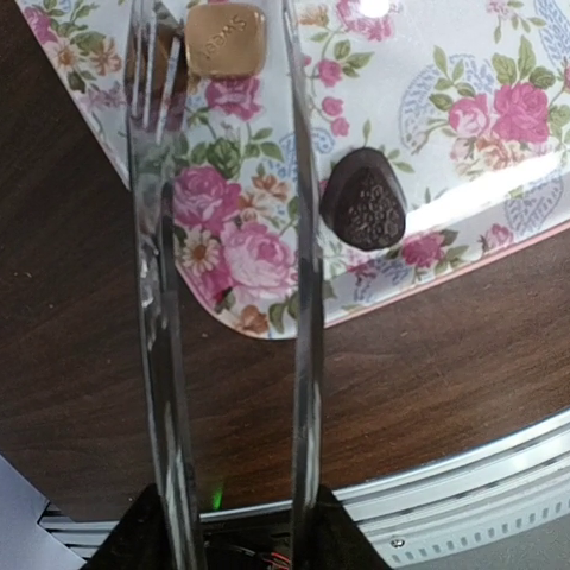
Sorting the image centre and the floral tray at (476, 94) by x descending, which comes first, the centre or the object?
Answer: the object
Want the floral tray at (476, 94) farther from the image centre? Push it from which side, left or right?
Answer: left
